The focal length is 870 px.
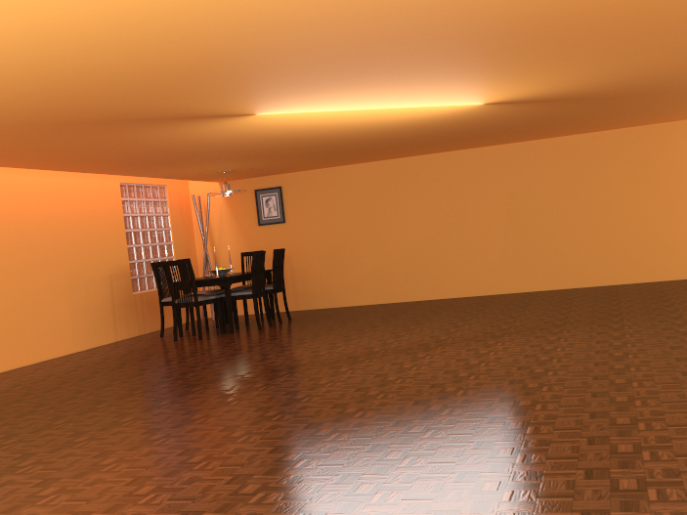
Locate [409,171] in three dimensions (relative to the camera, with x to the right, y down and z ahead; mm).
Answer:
(787, -1017, 10334)

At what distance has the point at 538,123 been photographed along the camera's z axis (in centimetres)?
821

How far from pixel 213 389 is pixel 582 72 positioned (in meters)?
3.04

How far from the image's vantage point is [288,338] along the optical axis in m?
7.73

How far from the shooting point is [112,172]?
844cm

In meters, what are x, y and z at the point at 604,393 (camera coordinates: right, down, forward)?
(1.21, 0.63, 4.01)

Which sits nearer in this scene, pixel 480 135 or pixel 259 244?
pixel 480 135

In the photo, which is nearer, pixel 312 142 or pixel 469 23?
pixel 469 23

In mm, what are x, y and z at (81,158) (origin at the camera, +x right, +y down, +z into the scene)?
(-2146, -808, 7100)

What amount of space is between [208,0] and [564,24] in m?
1.82

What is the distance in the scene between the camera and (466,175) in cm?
1014

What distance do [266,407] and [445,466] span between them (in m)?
1.65

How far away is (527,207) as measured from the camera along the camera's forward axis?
392 inches

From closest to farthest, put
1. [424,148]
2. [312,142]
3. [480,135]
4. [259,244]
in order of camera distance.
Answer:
[312,142] → [480,135] → [424,148] → [259,244]

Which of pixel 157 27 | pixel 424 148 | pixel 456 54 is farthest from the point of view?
pixel 424 148

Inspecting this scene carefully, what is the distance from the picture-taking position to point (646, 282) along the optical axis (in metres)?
9.58

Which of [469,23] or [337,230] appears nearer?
[469,23]

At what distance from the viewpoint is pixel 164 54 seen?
3.78 metres

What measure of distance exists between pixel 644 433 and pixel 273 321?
6.64m

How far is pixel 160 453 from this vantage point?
3.70 meters

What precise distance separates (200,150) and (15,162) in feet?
4.91

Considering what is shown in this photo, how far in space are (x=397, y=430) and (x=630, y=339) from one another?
8.18 feet

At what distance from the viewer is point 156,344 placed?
8442 millimetres
